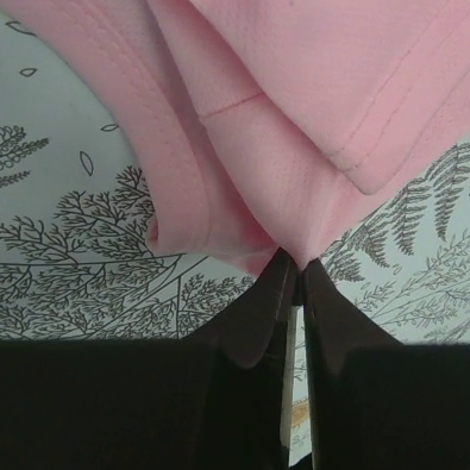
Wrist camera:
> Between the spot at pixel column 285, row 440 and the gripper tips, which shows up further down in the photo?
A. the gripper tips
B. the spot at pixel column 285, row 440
B.
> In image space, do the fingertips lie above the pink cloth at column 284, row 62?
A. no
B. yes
A.
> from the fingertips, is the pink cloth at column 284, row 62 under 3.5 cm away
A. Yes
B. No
B.
